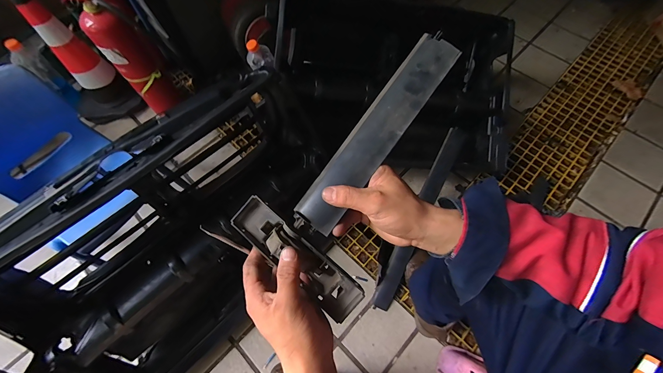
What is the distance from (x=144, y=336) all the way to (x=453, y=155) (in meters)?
1.054

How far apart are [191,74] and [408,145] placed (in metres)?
0.973

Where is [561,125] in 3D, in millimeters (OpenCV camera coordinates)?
(936, -248, 1152)

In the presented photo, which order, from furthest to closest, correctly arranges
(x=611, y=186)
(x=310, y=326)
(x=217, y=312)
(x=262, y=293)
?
(x=611, y=186), (x=217, y=312), (x=262, y=293), (x=310, y=326)

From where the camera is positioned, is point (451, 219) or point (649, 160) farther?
point (649, 160)

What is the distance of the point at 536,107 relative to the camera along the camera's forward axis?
3.917 ft

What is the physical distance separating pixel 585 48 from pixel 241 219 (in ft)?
5.888

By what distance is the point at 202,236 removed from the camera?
70.7 cm

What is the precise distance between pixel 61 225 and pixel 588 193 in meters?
1.511

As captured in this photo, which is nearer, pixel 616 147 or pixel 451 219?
pixel 451 219

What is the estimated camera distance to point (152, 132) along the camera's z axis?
0.625 metres

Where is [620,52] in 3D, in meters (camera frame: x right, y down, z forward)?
(1.341, -0.623, 1.311)

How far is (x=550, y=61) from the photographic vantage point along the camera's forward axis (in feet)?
4.318

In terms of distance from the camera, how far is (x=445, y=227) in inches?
12.60

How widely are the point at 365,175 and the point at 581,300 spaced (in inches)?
10.76

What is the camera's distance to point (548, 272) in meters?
0.312

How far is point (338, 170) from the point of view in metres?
0.348

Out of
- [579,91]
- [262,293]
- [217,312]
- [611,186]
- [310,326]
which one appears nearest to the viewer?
[310,326]

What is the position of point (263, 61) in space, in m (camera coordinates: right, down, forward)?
(-0.250, -0.462, 1.042)

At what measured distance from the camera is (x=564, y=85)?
1251mm

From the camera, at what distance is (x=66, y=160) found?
29.78 inches

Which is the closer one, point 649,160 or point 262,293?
point 262,293

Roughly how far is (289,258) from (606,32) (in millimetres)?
1921
